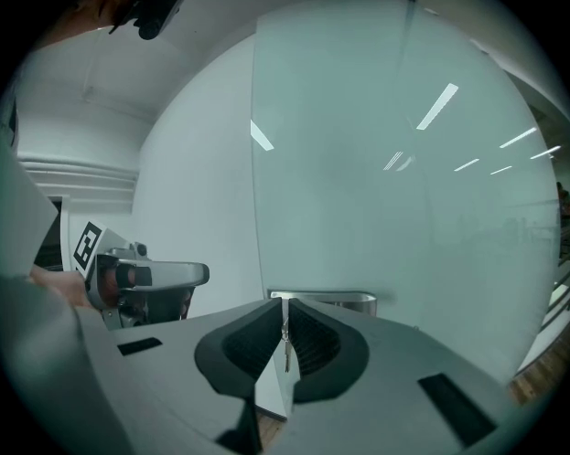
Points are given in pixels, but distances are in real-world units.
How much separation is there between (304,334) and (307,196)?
183mm

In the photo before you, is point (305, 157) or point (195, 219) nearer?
point (305, 157)

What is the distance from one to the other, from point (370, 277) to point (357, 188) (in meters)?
0.14

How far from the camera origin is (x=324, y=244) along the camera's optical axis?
8.07 inches

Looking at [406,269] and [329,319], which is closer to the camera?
[329,319]

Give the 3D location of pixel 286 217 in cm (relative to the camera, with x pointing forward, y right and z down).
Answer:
(22.2, 0.3, -1.6)

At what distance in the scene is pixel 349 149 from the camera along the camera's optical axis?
0.634 feet

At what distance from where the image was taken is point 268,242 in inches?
9.07

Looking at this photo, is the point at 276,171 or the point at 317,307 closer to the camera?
the point at 317,307

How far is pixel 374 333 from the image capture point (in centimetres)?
4.8

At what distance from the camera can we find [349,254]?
0.19 meters

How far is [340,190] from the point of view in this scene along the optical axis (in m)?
0.20

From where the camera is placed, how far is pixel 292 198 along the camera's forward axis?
0.724 feet

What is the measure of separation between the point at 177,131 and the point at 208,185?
341 mm

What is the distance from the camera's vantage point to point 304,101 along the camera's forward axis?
219mm

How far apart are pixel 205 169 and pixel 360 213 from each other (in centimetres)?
35.4

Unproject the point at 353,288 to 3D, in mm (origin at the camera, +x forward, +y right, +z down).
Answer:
(189, 105, 93)

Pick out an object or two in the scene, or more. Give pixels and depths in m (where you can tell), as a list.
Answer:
- key (287, 346)
- lock plate (328, 298): 0.189 m
